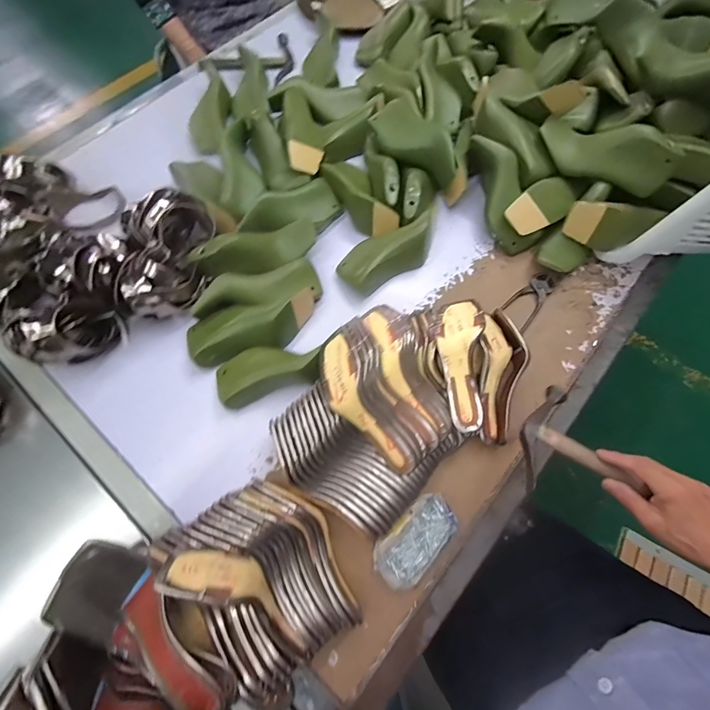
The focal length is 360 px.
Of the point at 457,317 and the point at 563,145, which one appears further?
the point at 563,145

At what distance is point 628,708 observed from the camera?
8.98 inches

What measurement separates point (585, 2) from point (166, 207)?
3.107 ft

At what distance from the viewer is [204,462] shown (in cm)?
60.0

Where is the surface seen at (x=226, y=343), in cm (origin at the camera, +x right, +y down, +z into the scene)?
(-21.1, -2.0, 59.0)

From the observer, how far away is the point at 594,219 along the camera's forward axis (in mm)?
632

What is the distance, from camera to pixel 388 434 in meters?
0.506

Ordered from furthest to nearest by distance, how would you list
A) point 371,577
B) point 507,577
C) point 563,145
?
point 563,145
point 507,577
point 371,577

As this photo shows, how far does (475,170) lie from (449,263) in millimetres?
218

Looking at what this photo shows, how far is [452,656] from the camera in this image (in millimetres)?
548

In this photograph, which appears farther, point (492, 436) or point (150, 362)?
point (150, 362)

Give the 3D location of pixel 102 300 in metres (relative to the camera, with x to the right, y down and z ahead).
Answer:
(-0.404, -0.087, 0.573)

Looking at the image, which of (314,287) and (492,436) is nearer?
(492,436)

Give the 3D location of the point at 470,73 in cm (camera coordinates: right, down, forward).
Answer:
(25.3, -62.0, 79.1)

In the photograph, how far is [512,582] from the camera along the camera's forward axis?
0.569 metres

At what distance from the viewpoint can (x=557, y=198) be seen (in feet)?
2.149

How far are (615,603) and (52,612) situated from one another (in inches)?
28.38

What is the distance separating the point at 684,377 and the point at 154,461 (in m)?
1.714

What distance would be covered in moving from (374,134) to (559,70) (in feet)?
1.380

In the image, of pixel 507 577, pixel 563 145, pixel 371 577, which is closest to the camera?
pixel 371 577

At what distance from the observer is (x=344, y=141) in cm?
73.3

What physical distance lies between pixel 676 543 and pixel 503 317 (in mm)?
351

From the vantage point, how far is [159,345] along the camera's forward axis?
670 mm
